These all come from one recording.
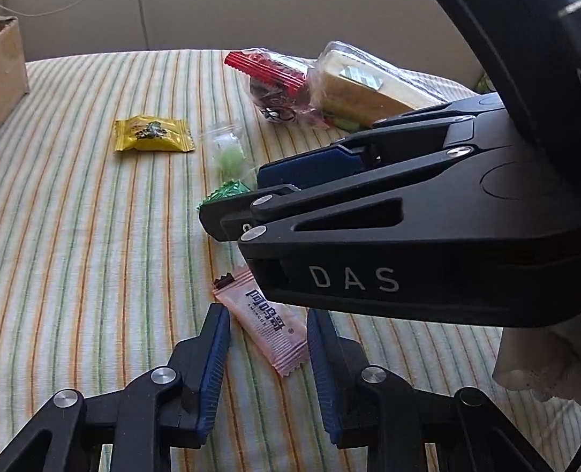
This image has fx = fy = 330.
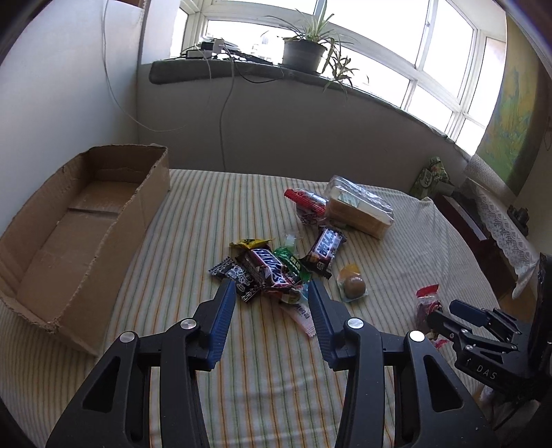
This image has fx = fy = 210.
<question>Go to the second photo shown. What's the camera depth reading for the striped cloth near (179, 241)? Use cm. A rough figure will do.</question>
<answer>22</answer>
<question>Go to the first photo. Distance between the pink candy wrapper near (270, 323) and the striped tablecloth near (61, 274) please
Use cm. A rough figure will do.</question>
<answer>9</answer>
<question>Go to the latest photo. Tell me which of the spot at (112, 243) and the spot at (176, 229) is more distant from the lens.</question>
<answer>spot at (176, 229)</answer>
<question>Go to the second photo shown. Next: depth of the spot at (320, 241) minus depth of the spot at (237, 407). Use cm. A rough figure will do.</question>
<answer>13</answer>
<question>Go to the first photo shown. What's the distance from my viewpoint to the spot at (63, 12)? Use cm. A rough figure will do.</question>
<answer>39</answer>
